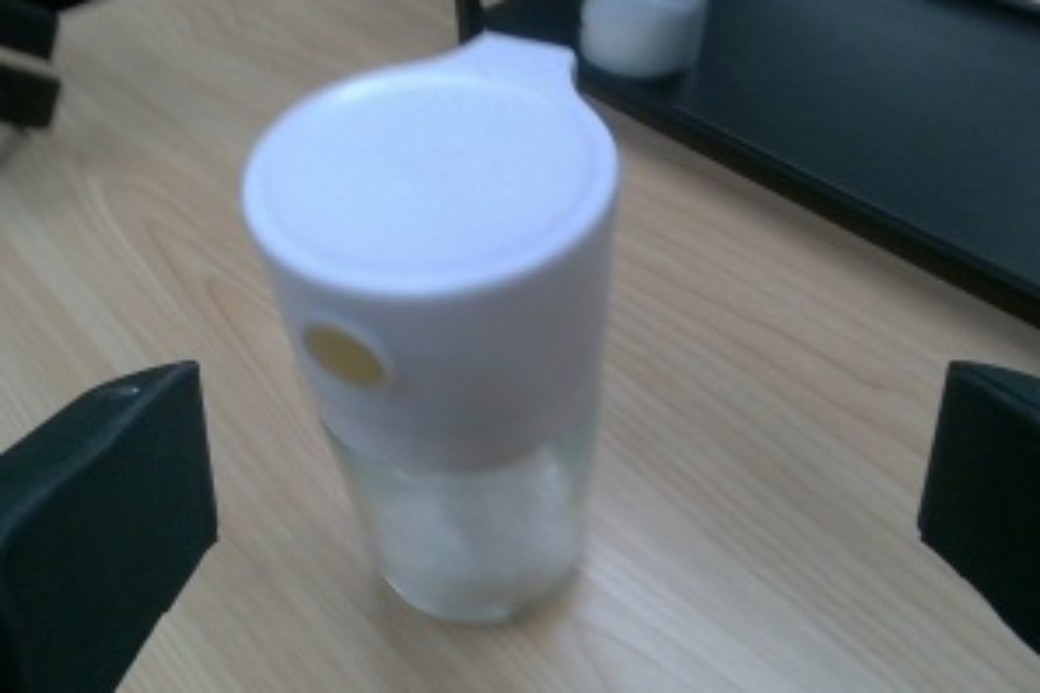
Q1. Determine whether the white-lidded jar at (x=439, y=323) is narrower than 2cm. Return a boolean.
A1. False

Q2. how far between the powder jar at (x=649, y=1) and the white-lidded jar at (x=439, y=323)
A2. Roughly 27.2cm in a straight line.

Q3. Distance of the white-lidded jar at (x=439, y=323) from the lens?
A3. The camera is 10.6cm from the white-lidded jar at (x=439, y=323).

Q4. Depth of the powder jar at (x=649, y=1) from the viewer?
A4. 32.6cm, roughly.

